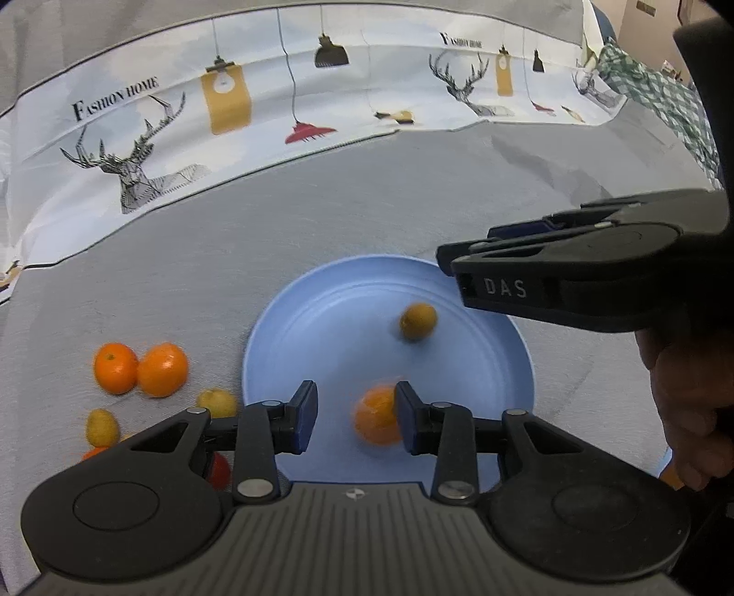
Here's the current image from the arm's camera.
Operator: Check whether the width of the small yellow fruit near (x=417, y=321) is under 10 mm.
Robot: no
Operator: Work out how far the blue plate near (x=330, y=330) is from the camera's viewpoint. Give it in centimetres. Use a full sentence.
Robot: Looking through the camera, the blue plate near (x=330, y=330) is about 25.7 cm away.
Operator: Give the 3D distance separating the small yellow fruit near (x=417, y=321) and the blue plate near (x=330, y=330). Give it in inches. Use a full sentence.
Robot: The vector from the small yellow fruit near (x=417, y=321) to the blue plate near (x=330, y=330) has a length of 2.6 in.
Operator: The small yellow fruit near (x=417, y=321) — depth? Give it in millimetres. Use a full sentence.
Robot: The small yellow fruit near (x=417, y=321) has a depth from the camera of 250 mm.
